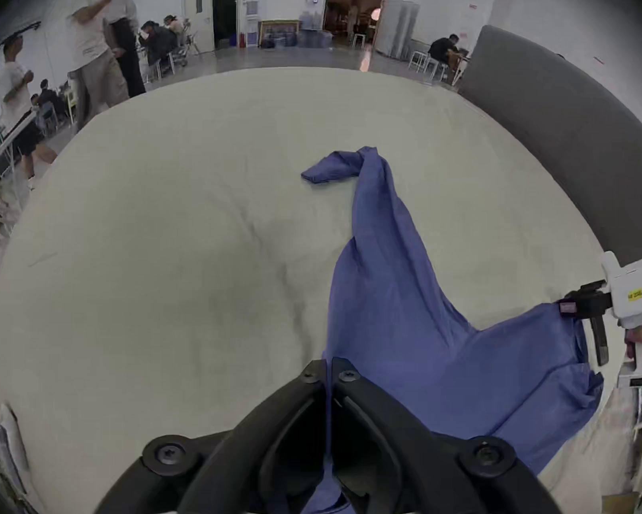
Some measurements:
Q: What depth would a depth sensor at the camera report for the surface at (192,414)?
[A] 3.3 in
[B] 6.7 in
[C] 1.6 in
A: [B] 6.7 in
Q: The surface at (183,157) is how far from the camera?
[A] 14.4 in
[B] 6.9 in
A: [A] 14.4 in
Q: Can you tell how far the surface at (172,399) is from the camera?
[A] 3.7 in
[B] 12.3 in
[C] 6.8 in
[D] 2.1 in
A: [C] 6.8 in
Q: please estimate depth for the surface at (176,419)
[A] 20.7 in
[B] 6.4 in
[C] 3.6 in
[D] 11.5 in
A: [B] 6.4 in
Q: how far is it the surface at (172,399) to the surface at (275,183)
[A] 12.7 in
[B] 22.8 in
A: [A] 12.7 in
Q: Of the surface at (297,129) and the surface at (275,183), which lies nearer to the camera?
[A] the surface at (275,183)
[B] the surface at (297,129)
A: [A] the surface at (275,183)
